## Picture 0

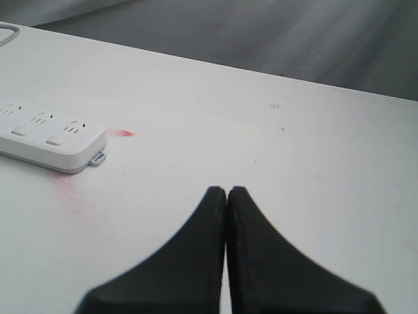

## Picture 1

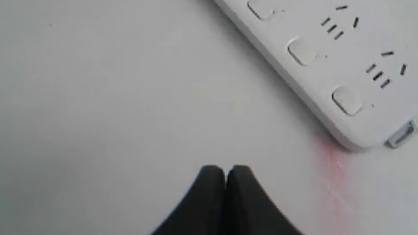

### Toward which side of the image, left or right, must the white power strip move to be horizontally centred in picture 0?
Right

